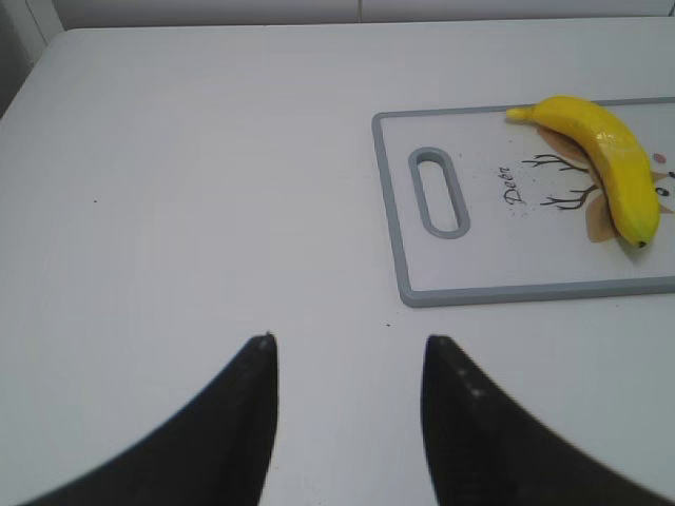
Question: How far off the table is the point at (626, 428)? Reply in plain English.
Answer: Its height is 0.0 centimetres.

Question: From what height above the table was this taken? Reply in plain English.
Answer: It's 33.6 centimetres up.

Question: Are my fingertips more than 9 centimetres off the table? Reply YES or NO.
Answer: YES

